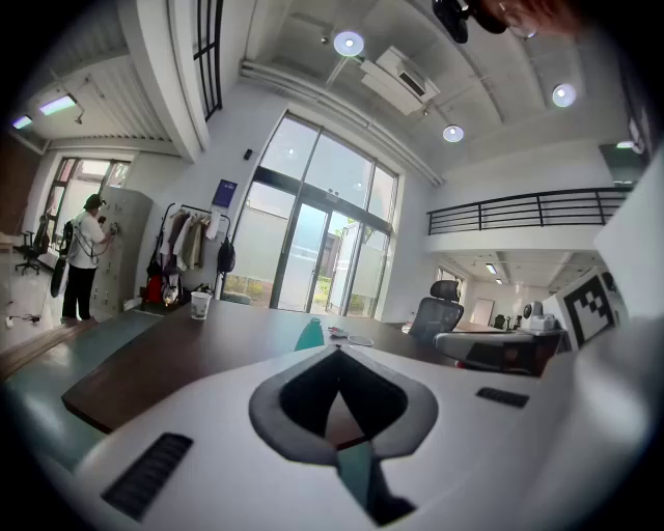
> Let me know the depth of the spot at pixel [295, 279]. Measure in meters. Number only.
2.97
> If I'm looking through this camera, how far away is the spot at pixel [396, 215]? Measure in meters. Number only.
3.81
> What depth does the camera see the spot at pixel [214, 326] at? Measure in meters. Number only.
0.44
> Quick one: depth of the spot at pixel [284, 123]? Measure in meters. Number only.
2.64
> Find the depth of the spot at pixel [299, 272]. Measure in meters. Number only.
3.00
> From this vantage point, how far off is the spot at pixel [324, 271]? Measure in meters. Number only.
3.36
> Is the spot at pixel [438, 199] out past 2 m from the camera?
yes
